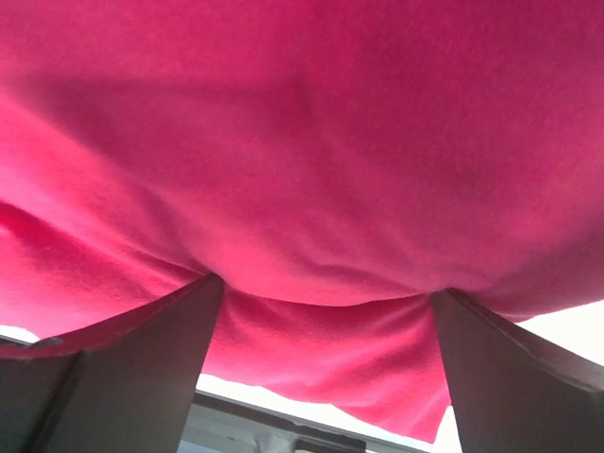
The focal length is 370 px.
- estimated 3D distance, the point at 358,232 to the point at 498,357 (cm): 5
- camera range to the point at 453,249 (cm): 12
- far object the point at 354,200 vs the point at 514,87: point at 354,200
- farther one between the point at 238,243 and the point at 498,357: point at 238,243
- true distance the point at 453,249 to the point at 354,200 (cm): 4
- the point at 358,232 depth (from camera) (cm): 12
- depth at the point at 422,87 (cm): 9
